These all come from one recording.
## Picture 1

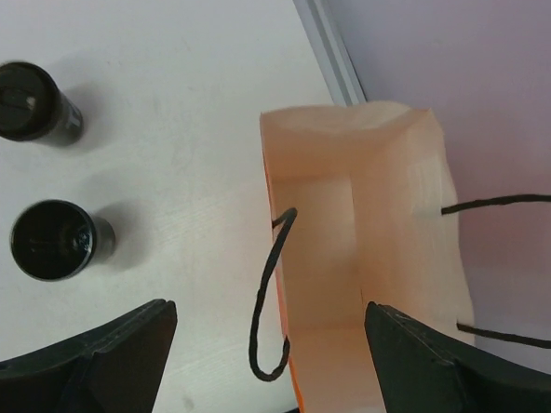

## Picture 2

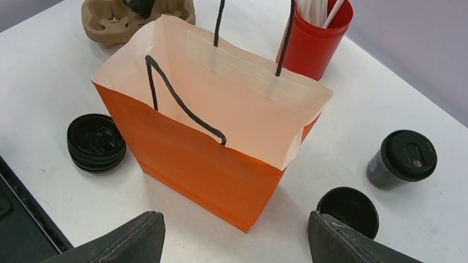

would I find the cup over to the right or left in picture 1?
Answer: left
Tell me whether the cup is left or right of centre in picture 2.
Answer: right
